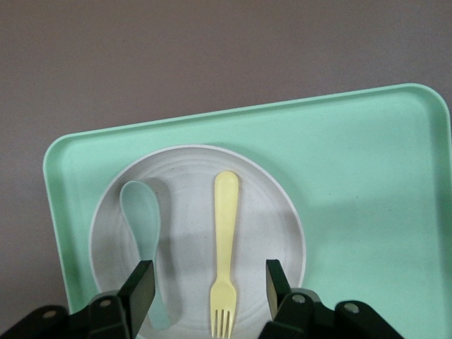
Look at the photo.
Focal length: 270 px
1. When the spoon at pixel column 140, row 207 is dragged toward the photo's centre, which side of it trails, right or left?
left
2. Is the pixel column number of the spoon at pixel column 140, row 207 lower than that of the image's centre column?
yes
